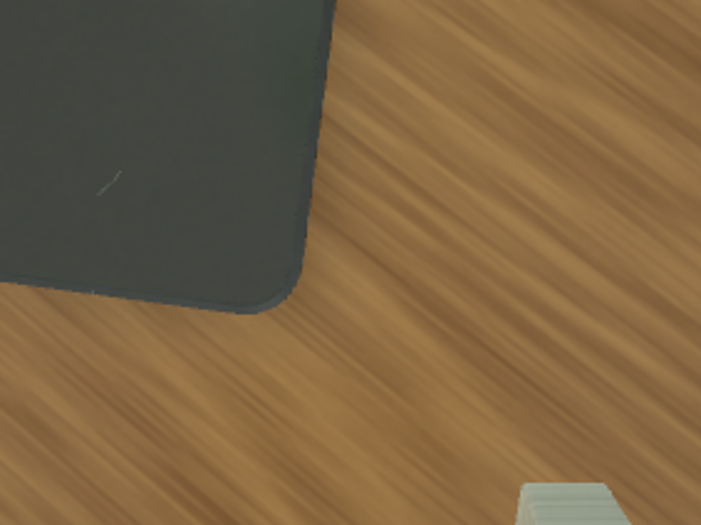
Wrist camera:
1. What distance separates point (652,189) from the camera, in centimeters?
19.6 cm
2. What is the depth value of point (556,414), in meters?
0.196 m
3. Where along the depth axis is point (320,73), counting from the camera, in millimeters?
190 mm
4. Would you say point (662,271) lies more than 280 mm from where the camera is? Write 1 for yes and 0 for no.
0
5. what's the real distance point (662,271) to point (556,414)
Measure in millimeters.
33 mm
